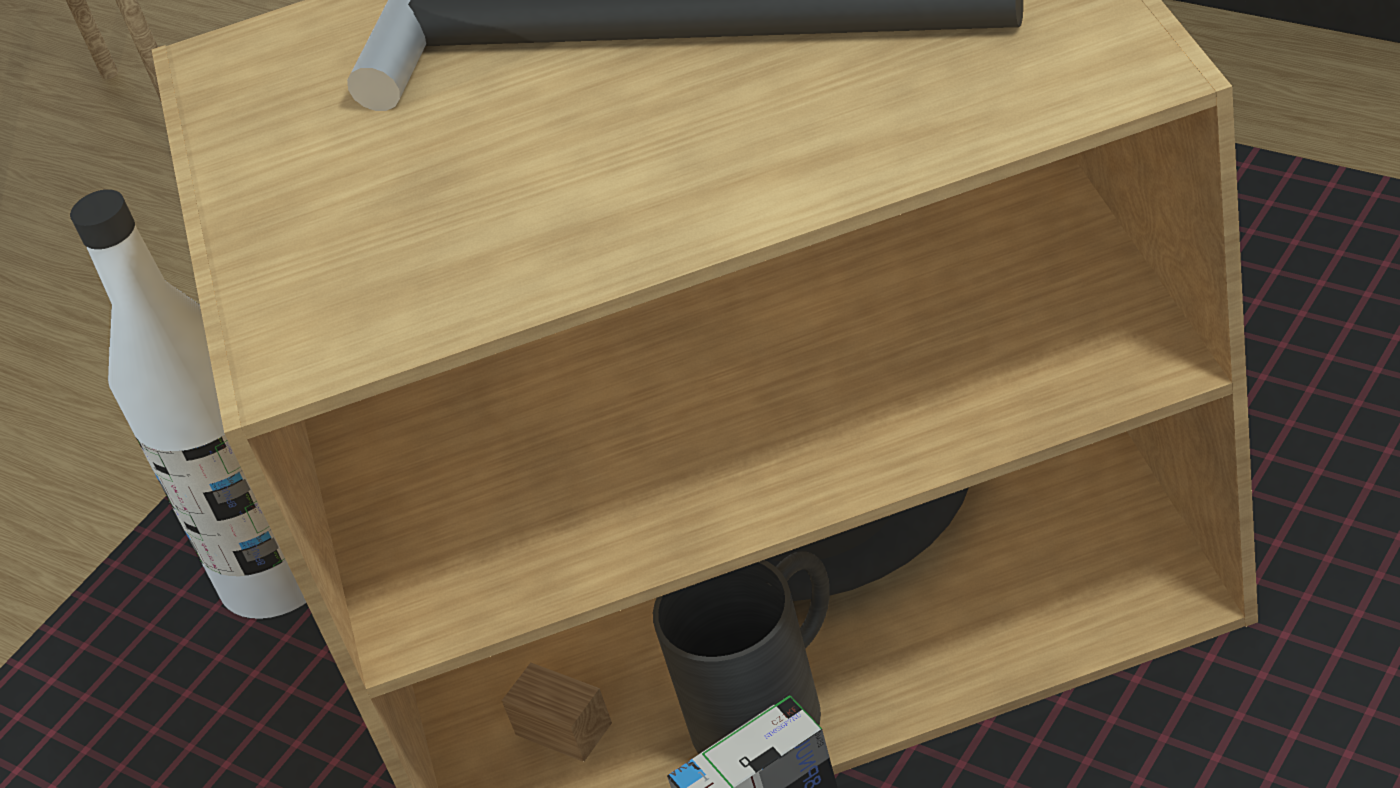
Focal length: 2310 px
Q1. Point (58, 207) farther than the bottle @ (181, 414) by? I need it in meters.
A1. 2.14 m

Q2. Is the mug @ (736, 627) farther from the camera than point (454, 182), or is it the other way around?
A2. the mug @ (736, 627)

Q3. Estimate the true distance between the block @ (557, 711) and point (380, 219). I need it in meters.
A3. 0.33 m

Q4. How far is the block @ (557, 711) from where the picture was taken? I need it in meters.
A4. 1.27 m

Q5. is point (916, 29) closer than 2 m to the camera
A5. yes

